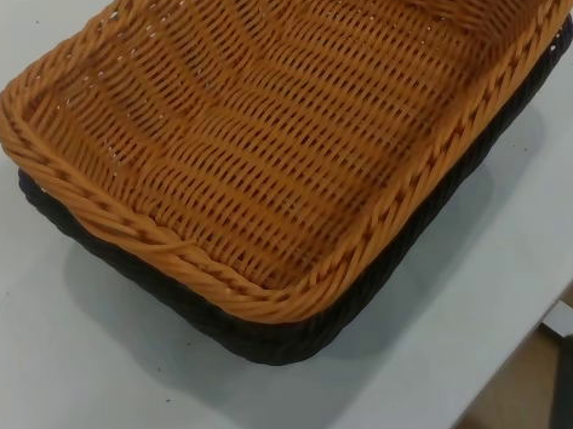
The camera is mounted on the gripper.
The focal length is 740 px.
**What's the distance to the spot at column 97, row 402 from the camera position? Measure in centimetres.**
45.5 centimetres

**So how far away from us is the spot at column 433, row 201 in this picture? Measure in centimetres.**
42.7 centimetres

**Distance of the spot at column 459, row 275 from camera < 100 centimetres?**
yes

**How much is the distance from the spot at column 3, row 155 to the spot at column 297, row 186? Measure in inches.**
8.7 inches

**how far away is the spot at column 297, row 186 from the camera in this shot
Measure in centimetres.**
51.6 centimetres

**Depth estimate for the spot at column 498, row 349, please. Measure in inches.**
18.5 inches

